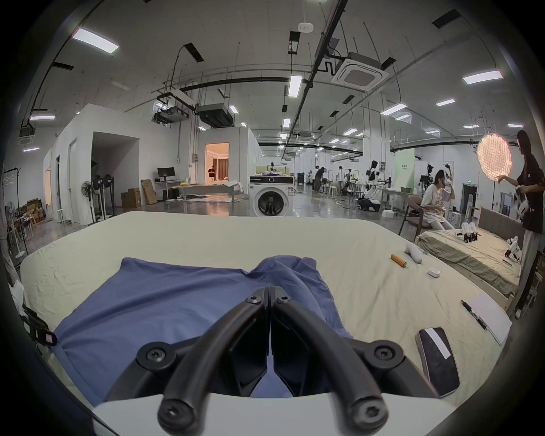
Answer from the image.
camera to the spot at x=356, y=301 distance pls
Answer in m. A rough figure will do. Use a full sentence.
The camera sees the spot at x=356, y=301 at a depth of 0.3 m.
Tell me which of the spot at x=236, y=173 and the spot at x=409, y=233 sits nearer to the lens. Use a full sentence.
For the spot at x=236, y=173 versus the spot at x=409, y=233, closer to the camera is the spot at x=409, y=233.
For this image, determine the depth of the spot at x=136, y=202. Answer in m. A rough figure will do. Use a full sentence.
The camera sees the spot at x=136, y=202 at a depth of 4.0 m.
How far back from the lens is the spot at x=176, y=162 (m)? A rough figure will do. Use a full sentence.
The spot at x=176, y=162 appears at a camera distance of 5.8 m.
